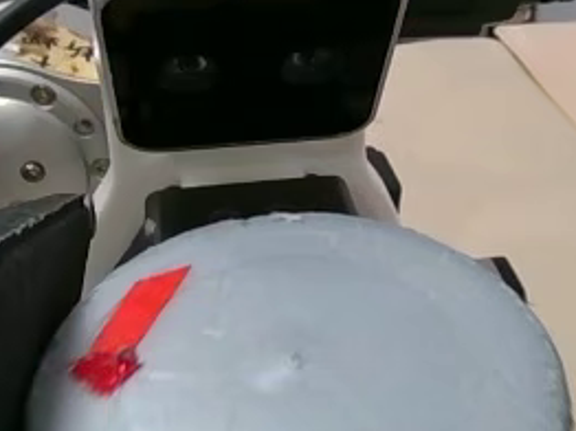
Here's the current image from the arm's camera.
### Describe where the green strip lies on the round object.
The strip on the round object is red, not green, and it lies on the left side.

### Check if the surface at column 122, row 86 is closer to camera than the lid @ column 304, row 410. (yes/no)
No.

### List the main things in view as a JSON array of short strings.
["round grey-blue object", "red strip", "dark screen with a white frame", "beige surface", "silver metal part with bolts"]

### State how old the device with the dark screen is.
Can't tell from the photo.

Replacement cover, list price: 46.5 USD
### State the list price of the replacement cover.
The replacement cover's list price is 46.5 USD.

